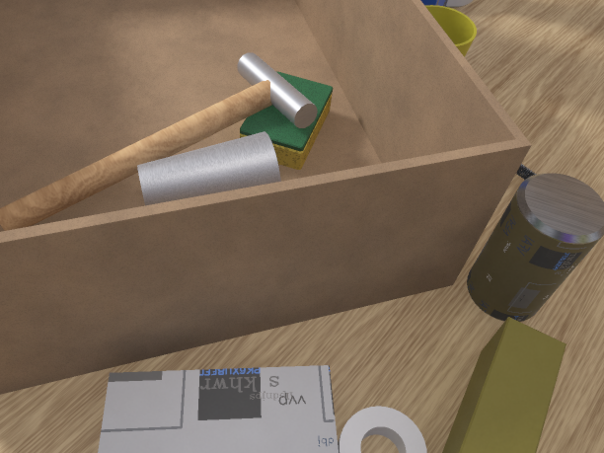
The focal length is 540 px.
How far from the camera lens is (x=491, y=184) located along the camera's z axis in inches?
14.70

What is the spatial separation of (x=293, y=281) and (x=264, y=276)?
2.7 centimetres

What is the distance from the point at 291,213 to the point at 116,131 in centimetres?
31.7

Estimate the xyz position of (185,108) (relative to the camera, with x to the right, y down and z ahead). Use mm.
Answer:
(-128, -129, 600)

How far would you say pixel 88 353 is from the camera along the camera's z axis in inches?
15.27

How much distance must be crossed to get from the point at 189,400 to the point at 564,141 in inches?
19.44

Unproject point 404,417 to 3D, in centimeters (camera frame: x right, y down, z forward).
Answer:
(7.4, 13.9, 38.7)

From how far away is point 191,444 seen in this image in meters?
0.358

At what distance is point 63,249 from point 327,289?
0.199 metres

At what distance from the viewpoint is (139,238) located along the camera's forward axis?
0.307m

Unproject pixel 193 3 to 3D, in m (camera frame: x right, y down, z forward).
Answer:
(-0.143, -0.293, 0.728)

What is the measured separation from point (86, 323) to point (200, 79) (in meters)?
0.362

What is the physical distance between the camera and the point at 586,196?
39.4cm

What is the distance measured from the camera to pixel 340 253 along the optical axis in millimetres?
384

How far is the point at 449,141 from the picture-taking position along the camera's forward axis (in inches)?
17.04

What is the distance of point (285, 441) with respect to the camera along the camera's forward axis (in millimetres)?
364

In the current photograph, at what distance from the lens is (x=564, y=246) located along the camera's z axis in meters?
0.375
